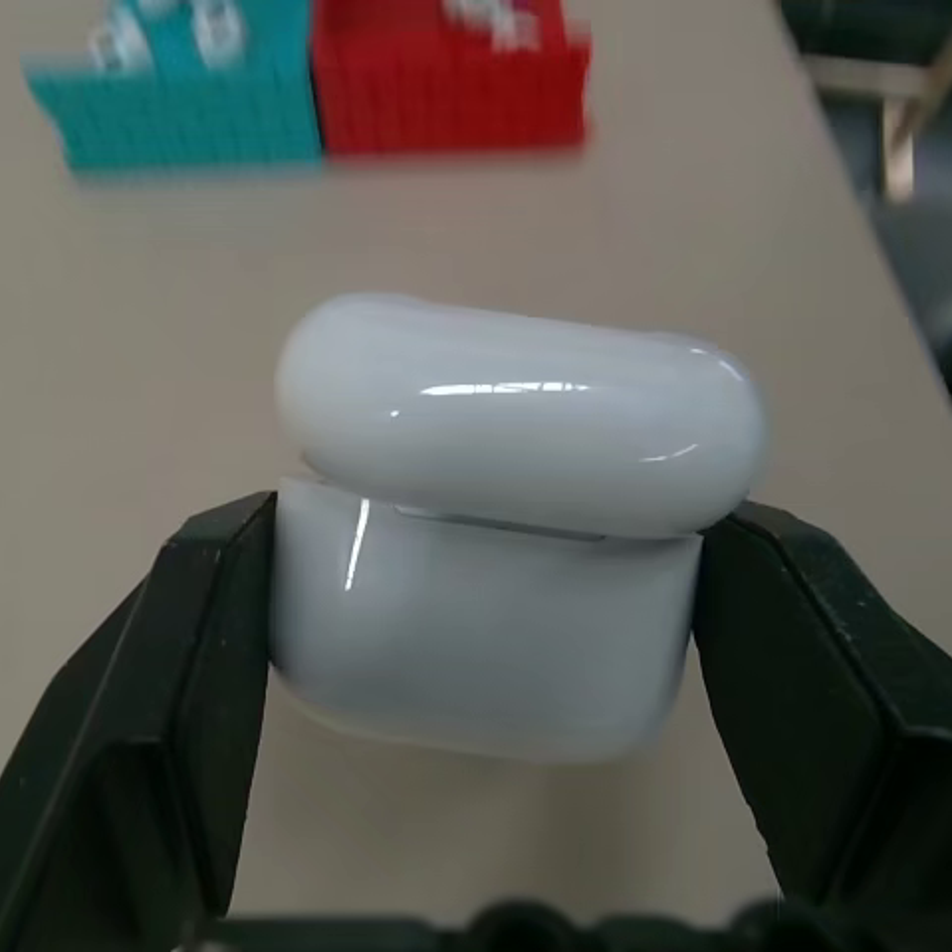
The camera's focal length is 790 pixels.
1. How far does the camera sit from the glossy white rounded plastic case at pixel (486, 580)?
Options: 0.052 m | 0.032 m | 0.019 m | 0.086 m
0.086 m
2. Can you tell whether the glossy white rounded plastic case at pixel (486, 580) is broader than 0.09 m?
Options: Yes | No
No
